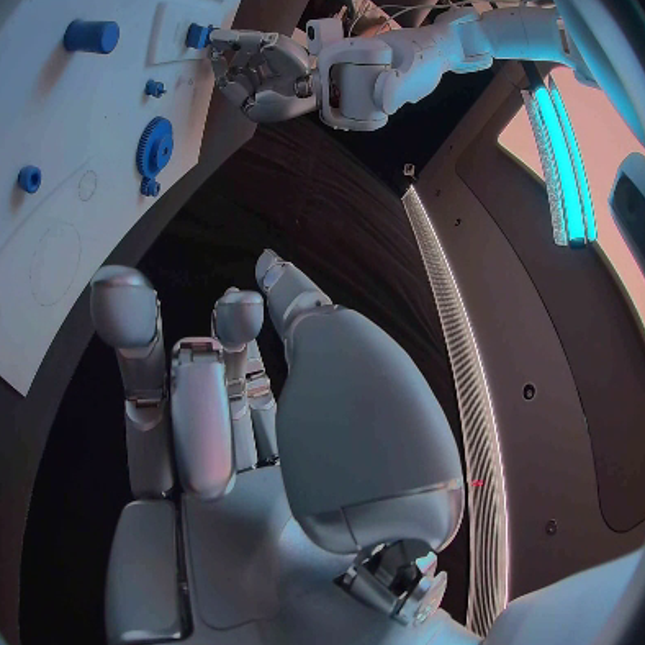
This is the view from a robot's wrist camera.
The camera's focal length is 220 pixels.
Quick check: how far is the spot at (x=478, y=372) from the spot at (x=356, y=192)? Answer in meters.

About 1.54 meters

Depth to the spot at (x=339, y=225), please. Answer in meters.

About 1.39 meters

Is the spot at (x=449, y=388) or the spot at (x=377, y=161) the nearer one?

The spot at (x=449, y=388)

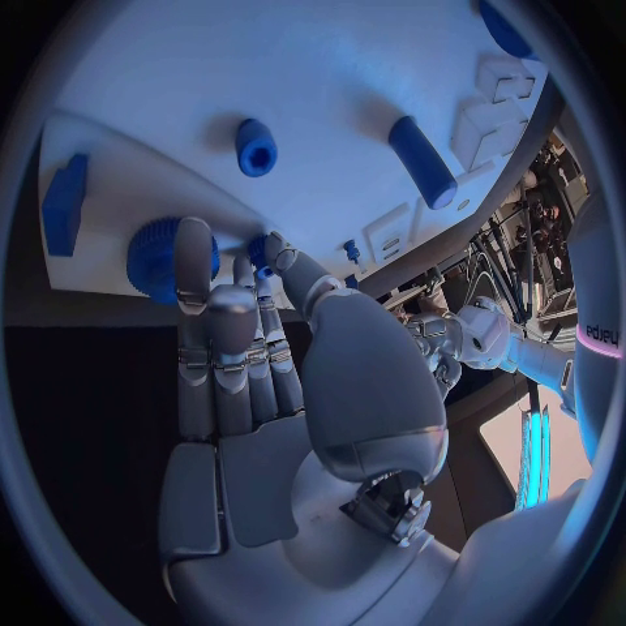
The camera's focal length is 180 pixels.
Quick check: how far is the spot at (x=401, y=170) from the spot at (x=381, y=170)? Answer in meters.

About 0.02 meters

Depth to the spot at (x=390, y=157), please. Answer in meters.

About 0.08 meters

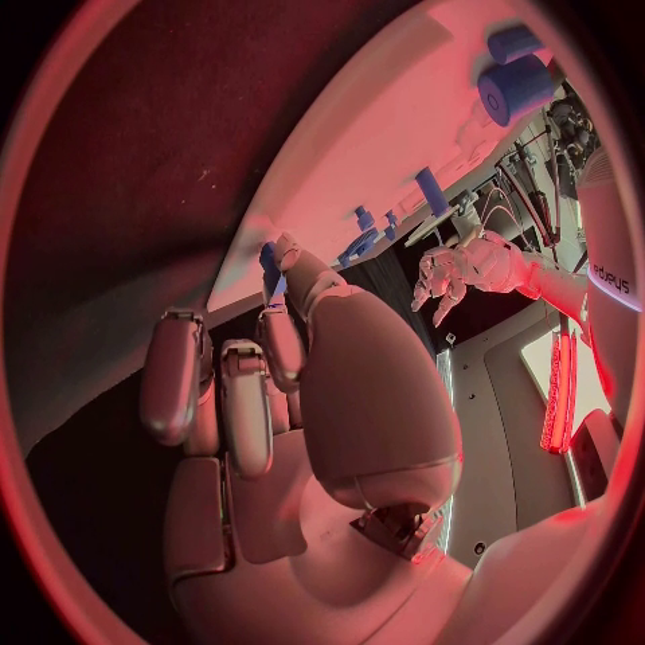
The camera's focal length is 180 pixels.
Quick check: how far is the spot at (x=229, y=251) from the spot at (x=469, y=366)? Answer in meters.

About 3.03 meters

Depth to the spot at (x=242, y=296), please. Answer in meters.

About 0.19 meters

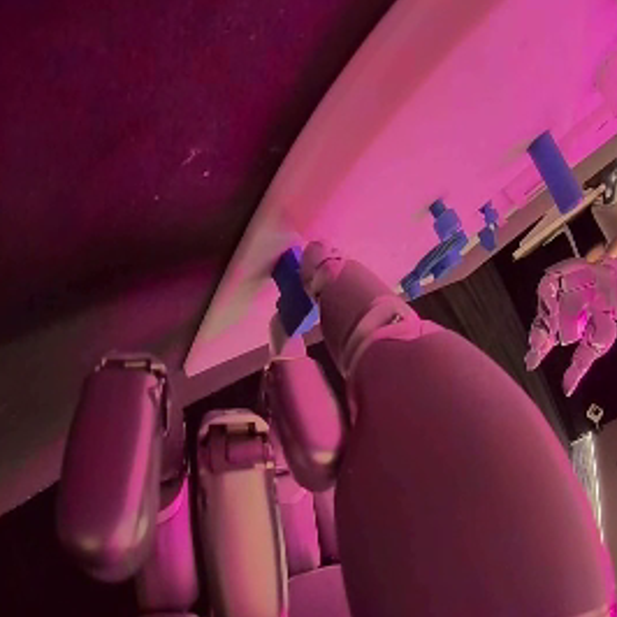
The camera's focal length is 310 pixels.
Quick check: how far is the spot at (x=613, y=409) from the spot at (x=557, y=168)? Answer in meters.

About 3.53 meters

Depth to the spot at (x=228, y=98), please. Answer in meters.

About 0.07 meters

